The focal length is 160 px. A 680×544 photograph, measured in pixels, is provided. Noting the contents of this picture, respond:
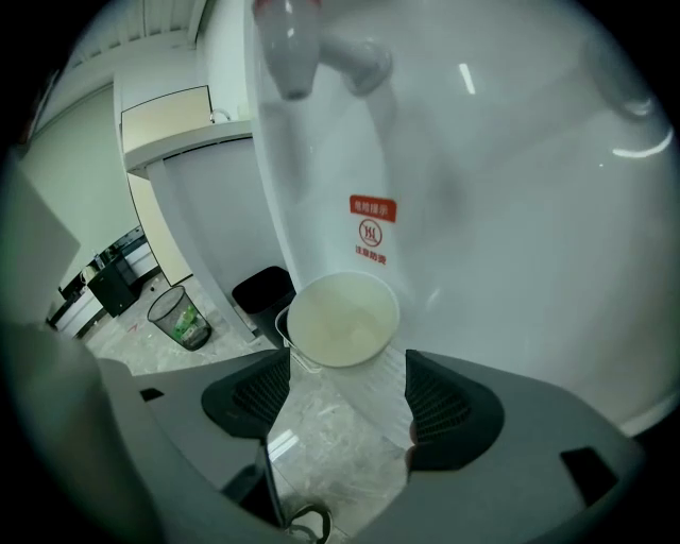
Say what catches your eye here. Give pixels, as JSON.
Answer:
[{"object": "cup", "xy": [342, 320]}, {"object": "tray", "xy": [377, 386]}, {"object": "tap", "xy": [292, 52]}, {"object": "dispenser", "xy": [478, 214]}]

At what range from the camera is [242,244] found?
53.9cm

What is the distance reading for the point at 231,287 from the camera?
563 millimetres

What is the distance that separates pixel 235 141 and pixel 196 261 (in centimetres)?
39.2

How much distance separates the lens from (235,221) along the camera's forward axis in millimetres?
485

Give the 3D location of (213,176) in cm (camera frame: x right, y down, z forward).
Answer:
(-38.7, -28.4, 36.3)

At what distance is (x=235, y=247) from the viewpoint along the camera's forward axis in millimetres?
522

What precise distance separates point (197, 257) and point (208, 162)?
0.292 meters

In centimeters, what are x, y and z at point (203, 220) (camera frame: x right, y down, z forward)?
(-43.8, -16.1, 40.3)

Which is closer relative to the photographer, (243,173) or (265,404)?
(265,404)

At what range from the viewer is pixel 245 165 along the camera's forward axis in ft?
1.367

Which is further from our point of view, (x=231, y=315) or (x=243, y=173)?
(x=231, y=315)

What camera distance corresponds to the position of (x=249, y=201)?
19.19 inches

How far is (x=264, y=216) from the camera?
0.552 meters

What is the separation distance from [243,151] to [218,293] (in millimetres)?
492

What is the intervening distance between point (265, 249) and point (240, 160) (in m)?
0.337

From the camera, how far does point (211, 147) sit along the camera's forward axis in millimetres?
319
